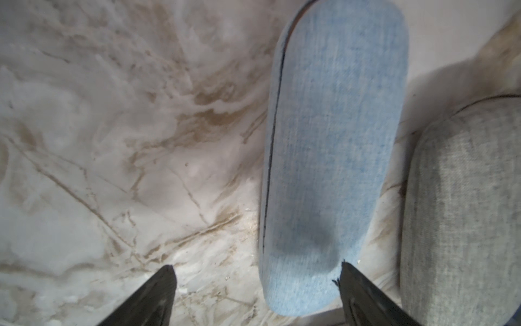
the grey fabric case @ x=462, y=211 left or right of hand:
right
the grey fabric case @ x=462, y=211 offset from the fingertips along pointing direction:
0.6 cm
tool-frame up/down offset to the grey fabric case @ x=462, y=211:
up by 3.3 cm
